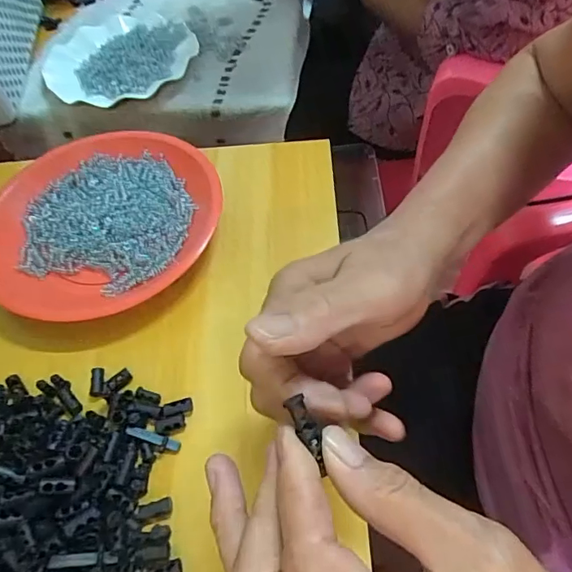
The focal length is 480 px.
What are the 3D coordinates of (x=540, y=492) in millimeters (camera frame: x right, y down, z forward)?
(162, 131, 307)

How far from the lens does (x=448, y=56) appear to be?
0.55 m

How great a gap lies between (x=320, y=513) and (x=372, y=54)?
0.69 m

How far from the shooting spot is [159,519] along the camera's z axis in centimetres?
28.8

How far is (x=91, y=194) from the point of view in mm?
423

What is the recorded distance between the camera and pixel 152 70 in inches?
22.46

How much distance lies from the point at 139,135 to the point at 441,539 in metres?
0.41

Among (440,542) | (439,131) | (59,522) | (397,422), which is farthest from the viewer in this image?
(439,131)

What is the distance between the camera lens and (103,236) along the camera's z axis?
0.40 m

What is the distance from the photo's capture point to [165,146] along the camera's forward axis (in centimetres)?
43.6

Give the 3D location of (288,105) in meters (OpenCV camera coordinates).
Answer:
(0.003, -0.209, 0.547)

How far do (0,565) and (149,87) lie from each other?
0.47 meters

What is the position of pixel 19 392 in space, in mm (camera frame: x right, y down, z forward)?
(-182, 72, 337)

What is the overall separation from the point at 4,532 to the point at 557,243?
46.6 centimetres

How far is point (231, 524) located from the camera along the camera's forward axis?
18.4 centimetres

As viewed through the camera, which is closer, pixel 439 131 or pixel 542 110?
pixel 542 110

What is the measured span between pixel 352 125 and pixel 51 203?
41.3cm

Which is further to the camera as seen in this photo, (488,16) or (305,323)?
(488,16)

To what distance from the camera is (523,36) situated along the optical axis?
0.51 metres

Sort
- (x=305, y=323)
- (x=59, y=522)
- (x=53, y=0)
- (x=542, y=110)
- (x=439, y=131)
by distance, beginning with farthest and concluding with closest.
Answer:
(x=53, y=0) > (x=439, y=131) > (x=542, y=110) > (x=59, y=522) > (x=305, y=323)

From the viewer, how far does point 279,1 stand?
660 millimetres

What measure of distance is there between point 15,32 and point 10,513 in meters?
0.59

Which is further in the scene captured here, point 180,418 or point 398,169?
point 398,169
